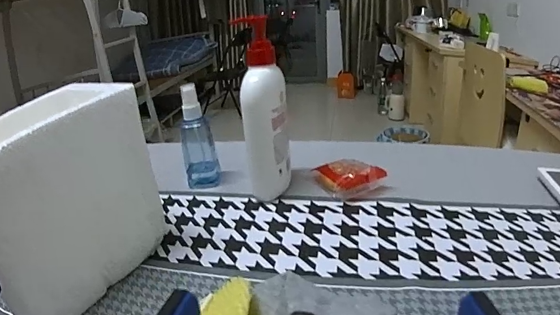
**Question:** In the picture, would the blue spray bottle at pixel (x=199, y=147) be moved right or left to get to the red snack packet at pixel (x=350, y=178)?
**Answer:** right

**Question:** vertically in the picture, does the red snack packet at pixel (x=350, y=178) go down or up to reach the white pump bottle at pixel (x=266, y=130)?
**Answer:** up

